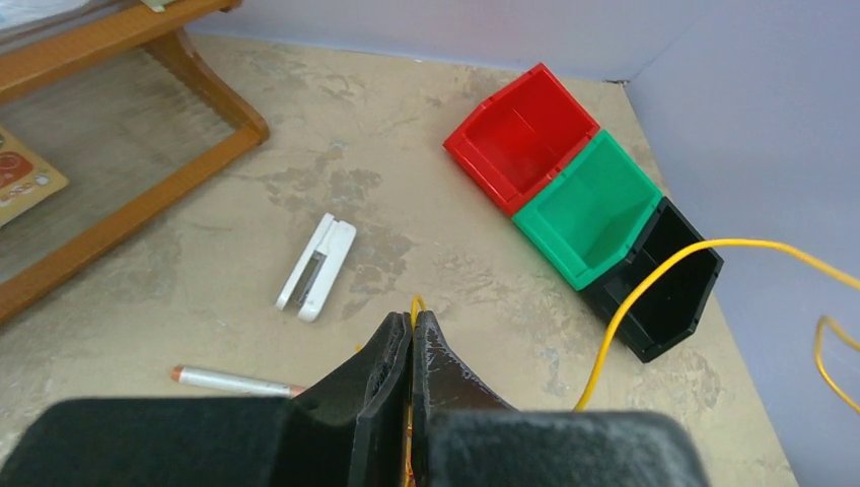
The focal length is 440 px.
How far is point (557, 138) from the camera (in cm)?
61.5
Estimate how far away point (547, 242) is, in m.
0.520
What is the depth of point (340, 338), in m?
0.417
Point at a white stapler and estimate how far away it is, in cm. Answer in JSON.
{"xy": [333, 237], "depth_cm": 42.2}
